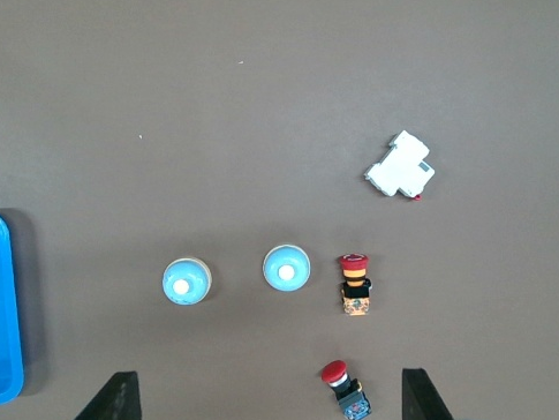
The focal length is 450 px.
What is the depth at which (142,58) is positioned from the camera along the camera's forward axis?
60.1 cm

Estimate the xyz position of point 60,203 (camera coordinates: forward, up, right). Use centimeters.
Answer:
(62.0, 0.8, -29.8)

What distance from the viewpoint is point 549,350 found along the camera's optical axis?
1.977 ft

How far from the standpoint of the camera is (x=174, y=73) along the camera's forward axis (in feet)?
1.97

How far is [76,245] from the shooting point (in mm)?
623

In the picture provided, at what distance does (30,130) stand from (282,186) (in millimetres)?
349

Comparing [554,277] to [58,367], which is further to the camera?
[58,367]

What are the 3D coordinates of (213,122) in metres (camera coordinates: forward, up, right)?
(0.603, 0.116, -0.087)

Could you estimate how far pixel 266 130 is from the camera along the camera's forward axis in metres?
0.60

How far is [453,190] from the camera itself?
23.40 inches

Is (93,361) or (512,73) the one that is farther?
(93,361)

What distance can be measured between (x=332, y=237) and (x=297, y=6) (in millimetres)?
309

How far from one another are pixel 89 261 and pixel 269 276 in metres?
0.25

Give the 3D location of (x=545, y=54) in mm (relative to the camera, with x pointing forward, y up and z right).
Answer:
(576, 207, 355)

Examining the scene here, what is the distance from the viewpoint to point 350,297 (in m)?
0.58

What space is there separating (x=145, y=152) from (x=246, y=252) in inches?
7.48

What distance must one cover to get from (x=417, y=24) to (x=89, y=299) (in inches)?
22.87

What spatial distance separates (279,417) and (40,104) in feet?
1.77

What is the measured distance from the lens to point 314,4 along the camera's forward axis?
586 mm

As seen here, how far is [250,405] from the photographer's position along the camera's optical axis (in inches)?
24.73
